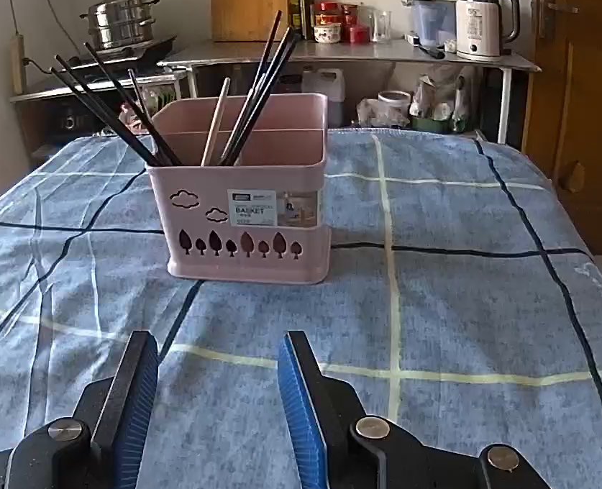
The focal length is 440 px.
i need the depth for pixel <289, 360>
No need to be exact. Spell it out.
eleven centimetres

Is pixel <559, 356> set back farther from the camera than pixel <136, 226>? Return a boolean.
false

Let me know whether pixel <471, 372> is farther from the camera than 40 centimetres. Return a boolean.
false

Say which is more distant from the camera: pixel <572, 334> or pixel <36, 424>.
pixel <572, 334>

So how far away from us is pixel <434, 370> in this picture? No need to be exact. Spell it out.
twenty-nine centimetres

